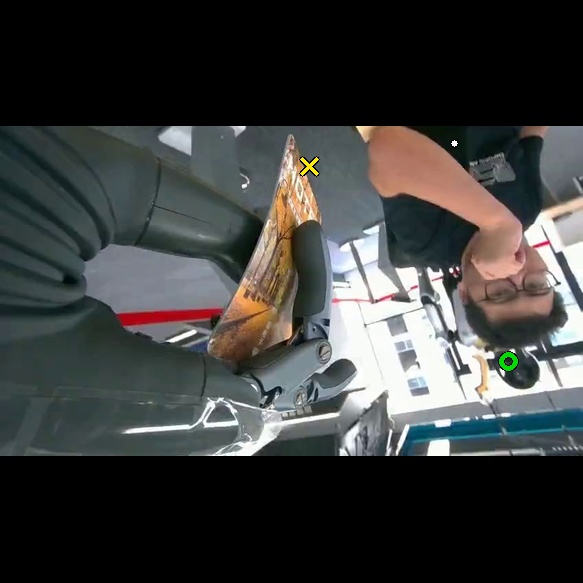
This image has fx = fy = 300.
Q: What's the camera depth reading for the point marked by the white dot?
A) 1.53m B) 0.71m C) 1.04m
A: B
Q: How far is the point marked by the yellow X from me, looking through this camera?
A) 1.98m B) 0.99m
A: A
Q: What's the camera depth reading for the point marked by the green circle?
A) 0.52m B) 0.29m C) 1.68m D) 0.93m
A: C
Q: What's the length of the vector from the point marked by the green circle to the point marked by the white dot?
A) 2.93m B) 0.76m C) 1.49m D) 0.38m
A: C
